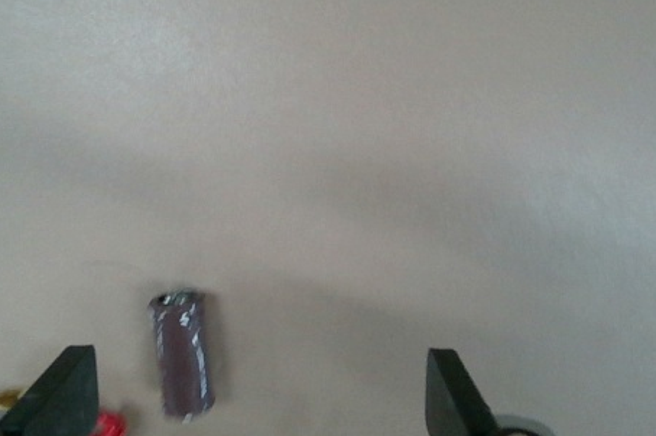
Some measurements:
(1) In the real world, how wide is the capacitor, in cm? No need to be exact. Reply in plain English.
Solution: Just about 3 centimeters.
(2) Looking at this photo, what's the depth of the capacitor, in cm? No need to be exact. Reply in plain English.
Solution: The depth is 29 centimeters.
(3) how long is the capacitor
Measure in cm. No need to be exact. Reply in plain English.
Solution: Around 7 centimeters, longest side.
